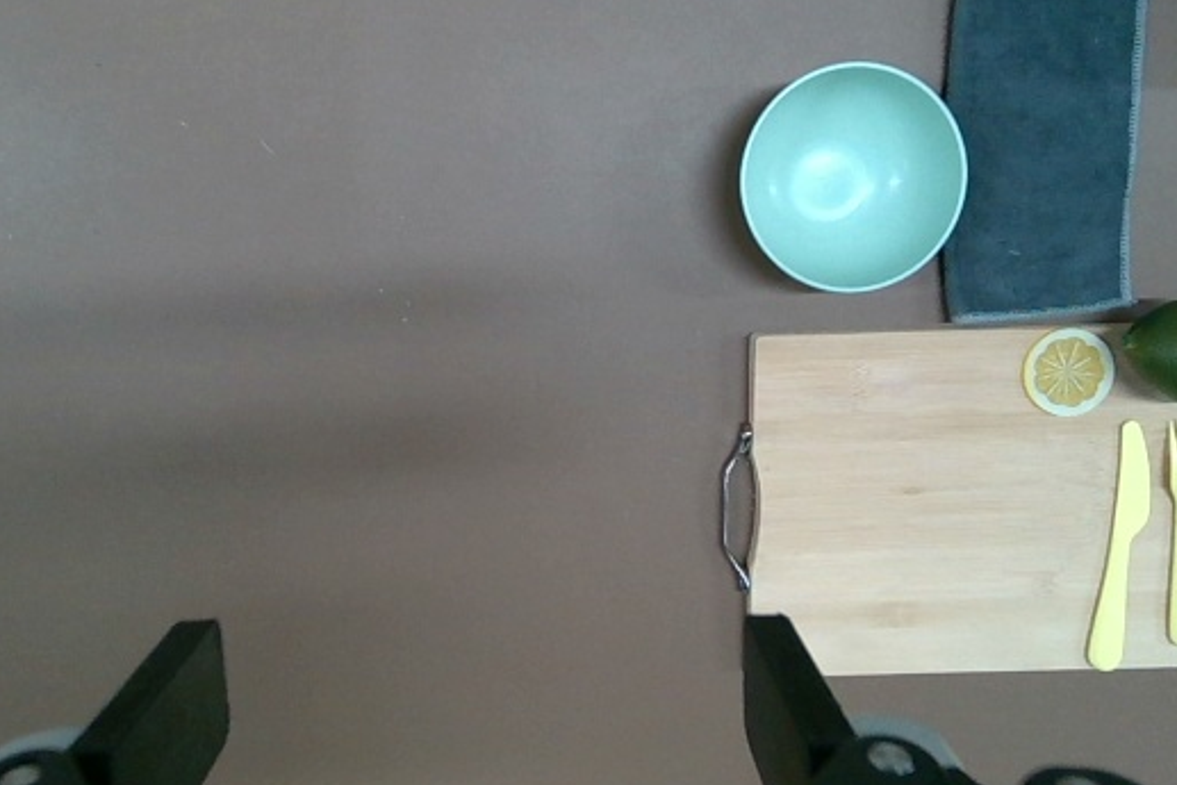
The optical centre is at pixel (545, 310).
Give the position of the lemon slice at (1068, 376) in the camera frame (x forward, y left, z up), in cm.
(56.8, -34.0, -4.3)
